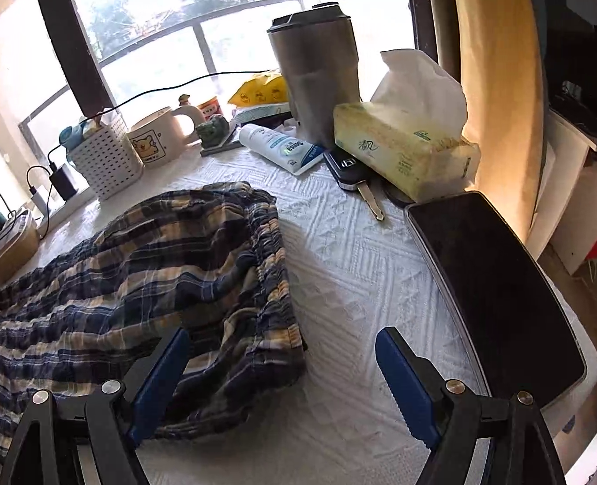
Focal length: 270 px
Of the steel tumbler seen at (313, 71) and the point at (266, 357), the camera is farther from the steel tumbler seen at (313, 71).
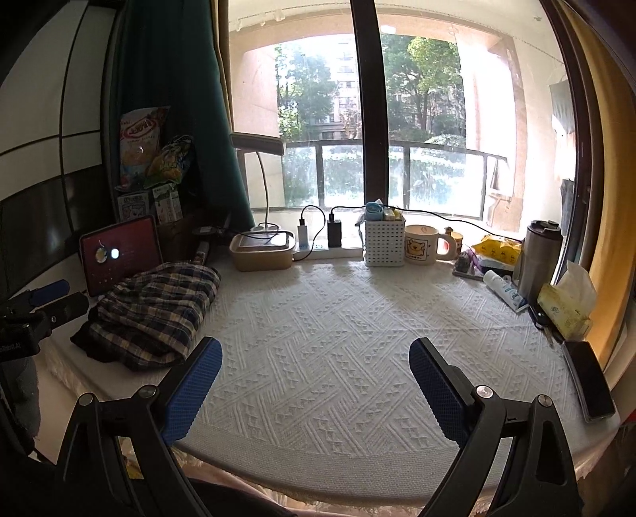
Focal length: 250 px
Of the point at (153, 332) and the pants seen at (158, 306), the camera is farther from the pants seen at (158, 306).
